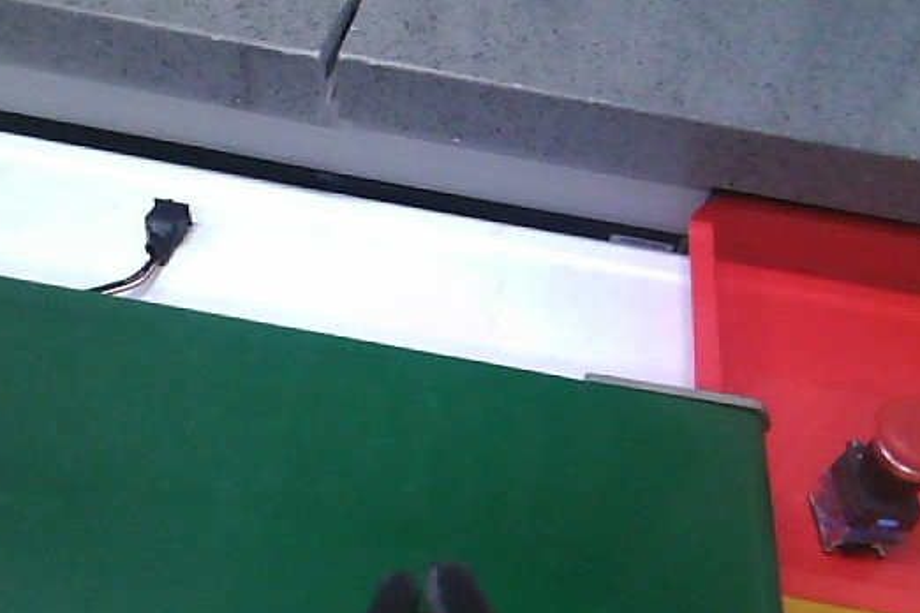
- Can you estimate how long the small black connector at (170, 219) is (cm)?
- Approximately 3.5 centimeters.
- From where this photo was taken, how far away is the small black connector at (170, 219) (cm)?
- Roughly 49.3 centimeters from the viewpoint.
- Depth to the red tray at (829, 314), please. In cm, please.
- Roughly 50.4 centimeters.
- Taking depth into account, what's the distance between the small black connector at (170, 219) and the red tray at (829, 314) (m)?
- My estimate is 0.381 meters.
